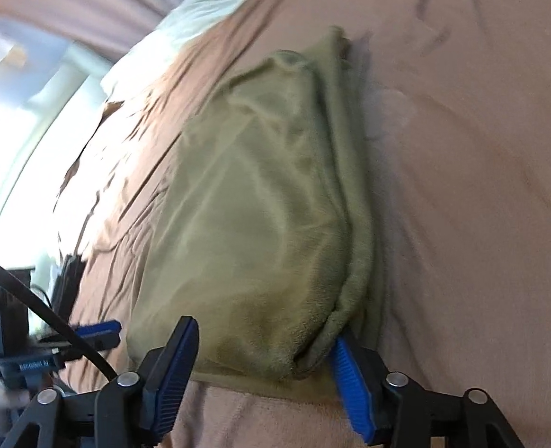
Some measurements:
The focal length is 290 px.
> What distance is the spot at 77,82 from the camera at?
1273 mm
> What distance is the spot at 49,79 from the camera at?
1169 mm
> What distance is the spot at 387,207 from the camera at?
168 mm
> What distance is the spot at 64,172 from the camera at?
1124 mm
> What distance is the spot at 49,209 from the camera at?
1027 mm
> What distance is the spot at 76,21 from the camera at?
1133 mm
